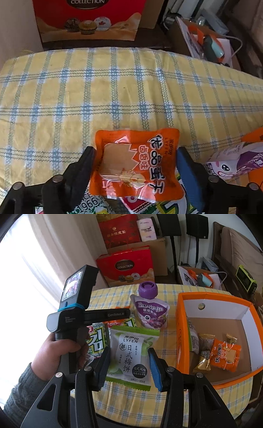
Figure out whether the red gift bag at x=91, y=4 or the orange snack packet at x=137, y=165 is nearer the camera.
The orange snack packet, I think.
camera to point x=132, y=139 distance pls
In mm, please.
About 126 mm from the camera.
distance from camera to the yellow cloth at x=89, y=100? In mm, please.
I'd estimate 148 mm.
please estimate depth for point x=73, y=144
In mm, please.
I'd say 125 mm.
